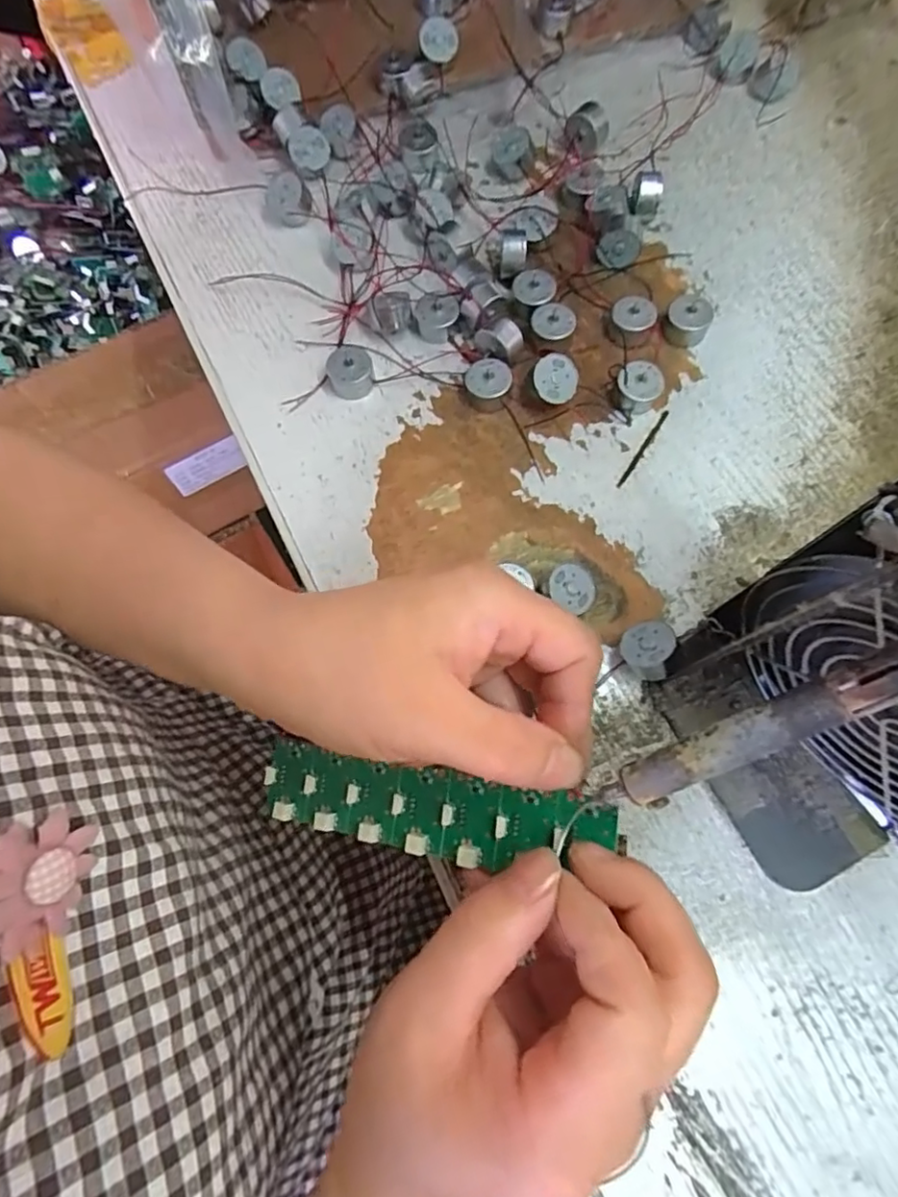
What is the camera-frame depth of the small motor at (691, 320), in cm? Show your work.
Opposite edges: (689, 293), (689, 348)
Actual span parallel to the image plane ≈ 3.0 cm
Span in the image = 348 - 293 = 55 px
Focal length ≈ 590 px
Depth = focal length × actual span / span in the image = 590 × 3.0 / 55 = 32.2 cm
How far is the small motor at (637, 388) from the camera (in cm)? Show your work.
Opposite edges: (639, 359), (639, 415)
Actual span parallel to the image plane ≈ 2.8 cm
Span in the image = 415 - 359 = 56 px
Depth = focal length × actual span / span in the image = 590 × 2.8 / 56 = 29.5 cm
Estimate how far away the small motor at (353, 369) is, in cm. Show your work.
Opposite edges: (350, 344), (350, 400)
Actual span parallel to the image plane ≈ 2.9 cm
Span in the image = 400 - 344 = 56 px
Depth = focal length × actual span / span in the image = 590 × 2.9 / 56 = 30.6 cm
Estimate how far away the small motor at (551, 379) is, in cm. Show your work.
Opposite edges: (554, 352), (554, 407)
Actual span parallel to the image plane ≈ 2.8 cm
Span in the image = 407 - 352 = 55 px
Depth = focal length × actual span / span in the image = 590 × 2.8 / 55 = 30.0 cm
